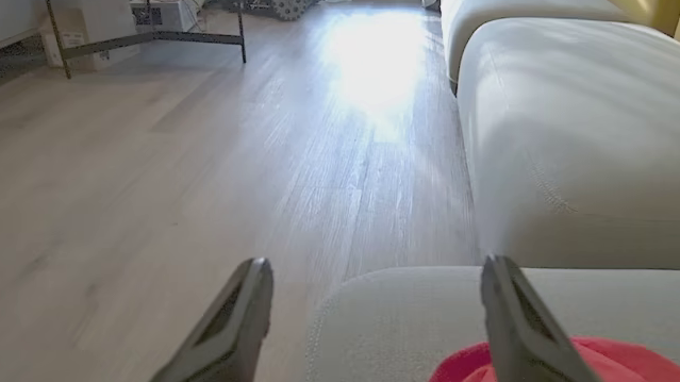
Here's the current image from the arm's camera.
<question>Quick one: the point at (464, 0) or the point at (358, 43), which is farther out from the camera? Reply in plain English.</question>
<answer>the point at (358, 43)</answer>
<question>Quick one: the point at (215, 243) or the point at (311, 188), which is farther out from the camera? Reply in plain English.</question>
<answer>the point at (311, 188)</answer>
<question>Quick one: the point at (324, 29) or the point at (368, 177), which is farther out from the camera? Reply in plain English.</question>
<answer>the point at (324, 29)</answer>
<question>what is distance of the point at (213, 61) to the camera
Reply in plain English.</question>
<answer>2.41 m or so.</answer>
